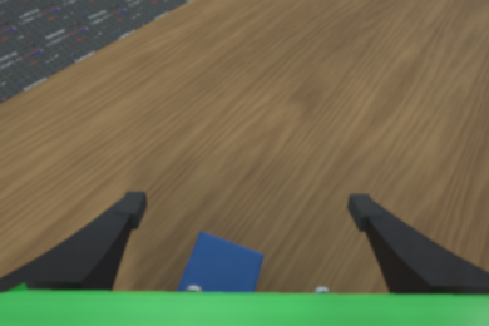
Is the gripper currently to the right of the spot at (477, 213), so that it must move left?
Nope

What left-right shift would put the TCP in line with the block? Answer in mm.
12 left

To aim at the spot at (203, 10), where should the TCP go, across and up or down? Answer in mm.
36 left; 73 up

How much up-down offset separates the block from the TCP's approach line in the tool frame? Answer in mm.
17 down

How much more forward travel do the fingers need to be level with the spot at (203, 10)? Answer in mm. Just the number.
196

